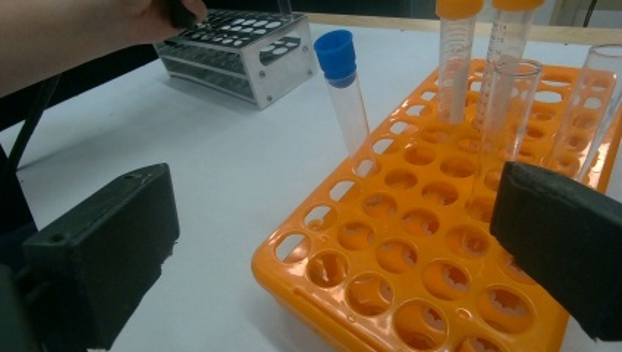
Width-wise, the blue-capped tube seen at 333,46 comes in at 1.4 centimetres.
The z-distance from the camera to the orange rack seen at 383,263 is 14.5 centimetres.
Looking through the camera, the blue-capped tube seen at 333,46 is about 13.4 centimetres away.
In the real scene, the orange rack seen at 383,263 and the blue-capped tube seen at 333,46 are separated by 9.8 centimetres, point to point.
